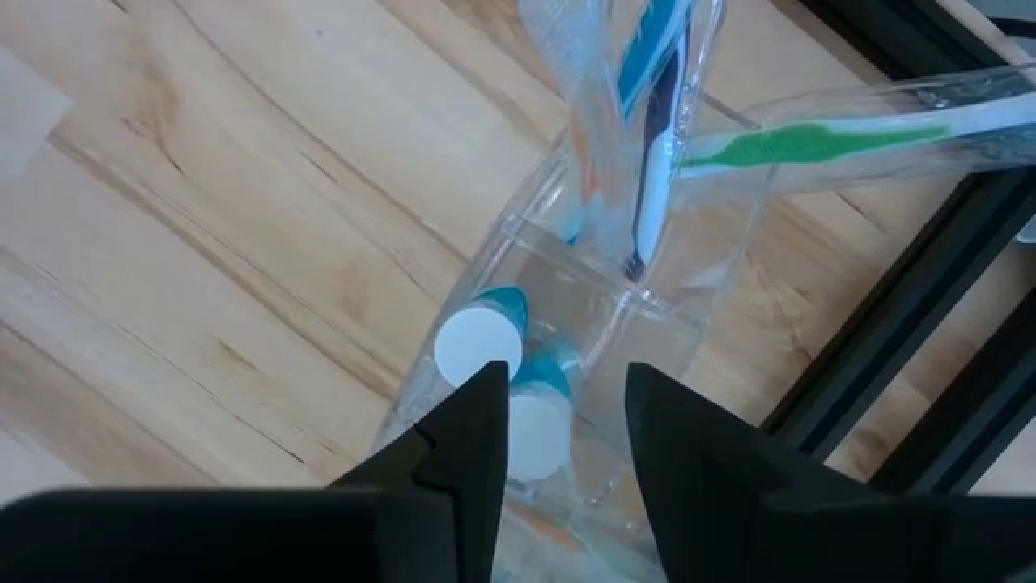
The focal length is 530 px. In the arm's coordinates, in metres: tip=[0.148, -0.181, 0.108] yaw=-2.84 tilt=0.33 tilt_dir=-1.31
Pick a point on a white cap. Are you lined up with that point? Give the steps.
White cap: pixel (483, 344)
Going straight down, the gripper lands at: (538, 328)
Error right in the picture: about -0.019 m
Error up in the picture: about 0.005 m, after correcting for the viewing angle (in raw pixels, the point is below the landing spot)
Picture right, in the arm's axes = (cos(yaw), sin(yaw)) = (cos(-2.84), sin(-2.84)) = (-0.955, -0.297)
Picture up, in the arm's axes = (-sin(yaw), cos(yaw)) = (0.297, -0.955)
Move = error right * picture right + error up * picture up = -0.019 * (-0.955, -0.297) + 0.005 * (0.297, -0.955) = (0.020, 0.001) m
Goal = tip + move = (0.148, -0.181) + (0.020, 0.001) = (0.168, -0.180) m
Length of the move = sqrt(0.020^2 + 0.001^2) = 0.02002 m
Lined up (within 0.02 m)? 0.02002 >= 0.02, so no
